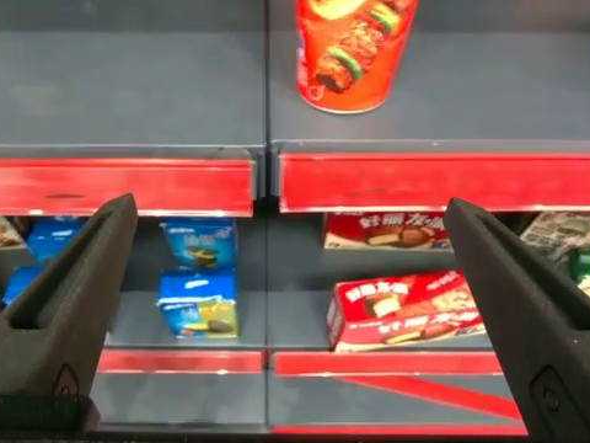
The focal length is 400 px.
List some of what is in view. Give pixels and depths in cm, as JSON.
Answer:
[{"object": "red can", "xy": [352, 49], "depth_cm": 21.9}]

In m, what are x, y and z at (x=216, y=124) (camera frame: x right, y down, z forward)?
(-0.053, -0.065, 0.267)

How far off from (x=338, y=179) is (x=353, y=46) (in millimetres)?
78

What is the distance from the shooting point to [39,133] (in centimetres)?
25.6

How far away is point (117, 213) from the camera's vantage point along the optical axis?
0.104m

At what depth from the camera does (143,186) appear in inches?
10.06

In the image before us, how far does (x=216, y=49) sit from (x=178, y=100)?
0.065m

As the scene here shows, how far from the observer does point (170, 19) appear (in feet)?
1.122

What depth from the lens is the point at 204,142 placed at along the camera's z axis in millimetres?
258

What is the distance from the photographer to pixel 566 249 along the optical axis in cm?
51.3

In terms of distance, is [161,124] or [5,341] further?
[161,124]

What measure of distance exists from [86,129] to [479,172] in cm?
25.9

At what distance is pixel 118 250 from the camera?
0.103m

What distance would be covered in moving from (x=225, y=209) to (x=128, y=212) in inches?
6.16

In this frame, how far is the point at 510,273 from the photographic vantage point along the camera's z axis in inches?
3.72

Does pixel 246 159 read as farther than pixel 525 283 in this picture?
Yes

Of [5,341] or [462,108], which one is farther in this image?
[462,108]

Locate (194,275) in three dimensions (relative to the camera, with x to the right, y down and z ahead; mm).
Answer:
(-133, 71, 524)
